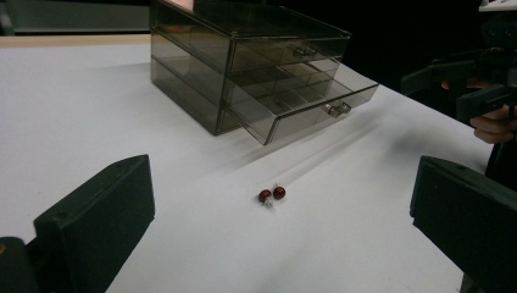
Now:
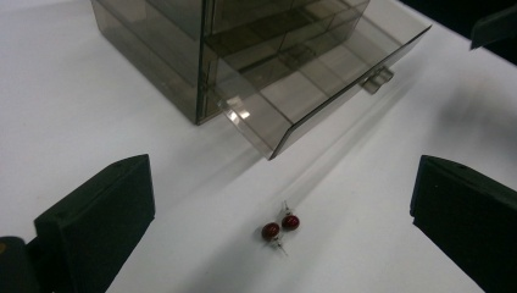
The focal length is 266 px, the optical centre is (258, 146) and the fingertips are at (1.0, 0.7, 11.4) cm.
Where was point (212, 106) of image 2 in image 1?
[228, 124]
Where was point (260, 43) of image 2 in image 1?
[260, 83]
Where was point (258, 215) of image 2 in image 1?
[255, 189]
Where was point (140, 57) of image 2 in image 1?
[179, 95]
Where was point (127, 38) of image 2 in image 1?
[172, 83]
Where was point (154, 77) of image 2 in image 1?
[187, 107]
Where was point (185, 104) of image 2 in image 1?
[208, 122]
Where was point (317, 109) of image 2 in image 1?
[294, 112]
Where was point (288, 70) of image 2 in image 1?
[281, 109]
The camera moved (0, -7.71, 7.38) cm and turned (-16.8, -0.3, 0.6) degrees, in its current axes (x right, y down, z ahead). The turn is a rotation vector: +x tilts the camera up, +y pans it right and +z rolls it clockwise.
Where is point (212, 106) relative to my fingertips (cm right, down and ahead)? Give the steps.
Same point in image 1: (228, 124)
Lens distortion: small
With the camera's turn undone = (228, 124) rotated by (16.8, 0.3, -0.6) degrees = (227, 41)
Disparity in y = 41 - 106 = -65 px
Pixels from centre = 41 - 146 = -105 px
Depth = (focal length * move down - pixels from centre * move ahead) / disparity = (266 * (-7.71) - (-105) * 7.38) / (-65) = (-2050.86 - (-774.9)) / (-65) = -1275.96 / (-65) = 19.6 cm
Right of the camera = (x - centre x) * depth / focal length = (212 - 258) * 19.6 / 266 = -3.4 cm
Down from the camera = (y - centre y) * depth / focal length = (106 - 146) * 19.6 / 266 = -2.9 cm
From the fingertips = (right, down, depth) - fingertips = (-3.4, -2.9, 19.6) - (1.0, 0.7, 11.4) = (-4.4, -3.6, 8.2) cm
If I closed now, would that point be between the fingertips? no
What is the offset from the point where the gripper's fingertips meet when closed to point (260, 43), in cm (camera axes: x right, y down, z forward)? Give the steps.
Same point in image 1: (260, 83)
Lens distortion: small
With the camera's turn undone = (260, 83) rotated by (16.8, 0.3, -0.6) degrees = (261, -8)
Disparity in y = -8 - 43 = -51 px
Pixels from centre = -8 - 146 = -154 px
Depth = (focal length * move down - pixels from centre * move ahead) / disparity = (266 * (-7.71) - (-154) * 7.38) / (-51) = (-2050.86 - (-1136.52)) / (-51) = -914.34 / (-51) = 17.9 cm
Right of the camera = (x - centre x) * depth / focal length = (260 - 258) * 17.9 / 266 = 0.1 cm
Down from the camera = (y - centre y) * depth / focal length = (43 - 146) * 17.9 / 266 = -6.9 cm
From the fingertips = (right, down, depth) - fingertips = (0.1, -6.9, 17.9) - (1.0, 0.7, 11.4) = (-0.9, -7.6, 6.5) cm
If I closed now, would that point be between the fingertips? no
